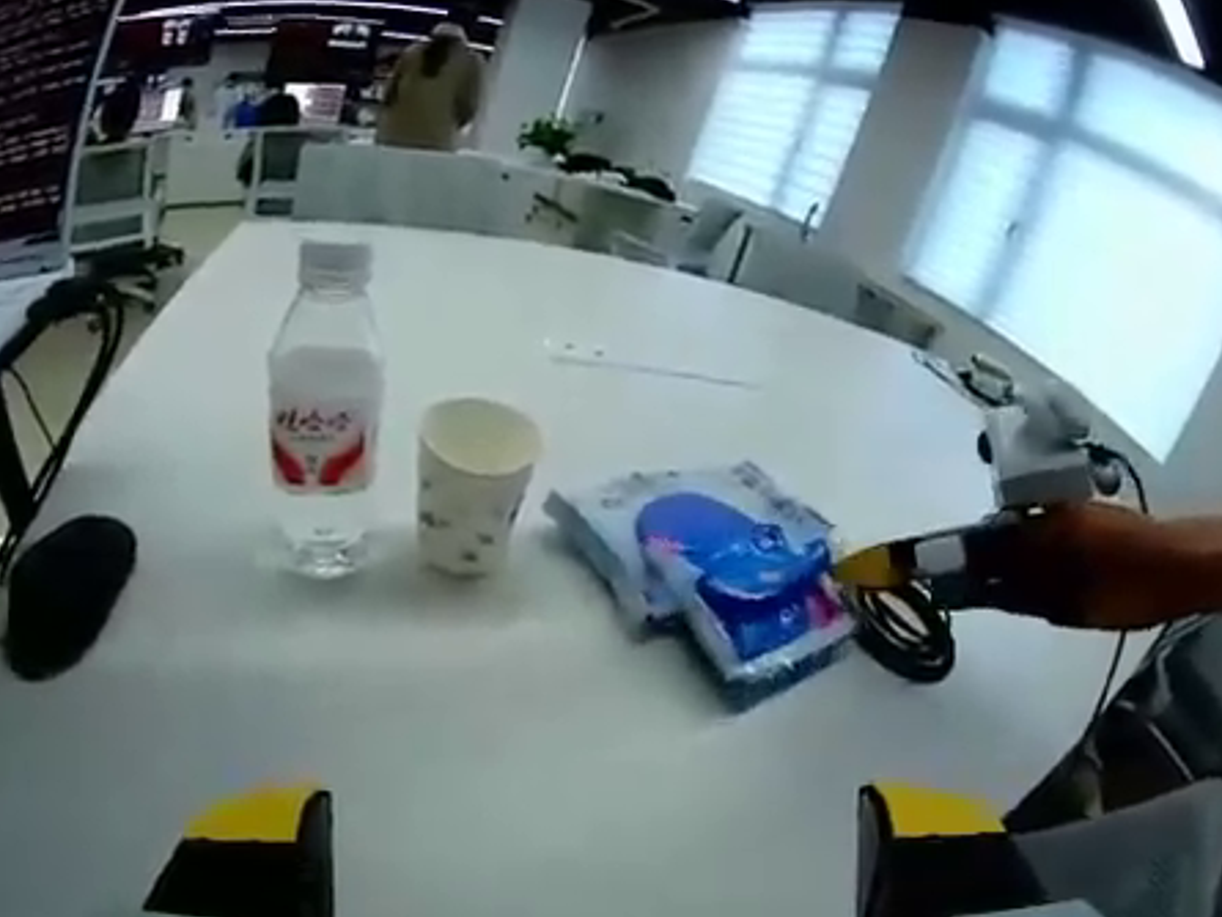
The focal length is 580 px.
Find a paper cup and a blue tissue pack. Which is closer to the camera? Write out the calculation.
Paper cup: pixel (479, 443), depth ≈ 29.2 cm
Blue tissue pack: pixel (709, 553), depth ≈ 36.2 cm
Compare the depths: 29.2 < 36.2
Closer to the camera: paper cup
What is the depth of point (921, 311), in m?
2.377
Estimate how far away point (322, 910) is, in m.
0.075
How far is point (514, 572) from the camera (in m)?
0.332
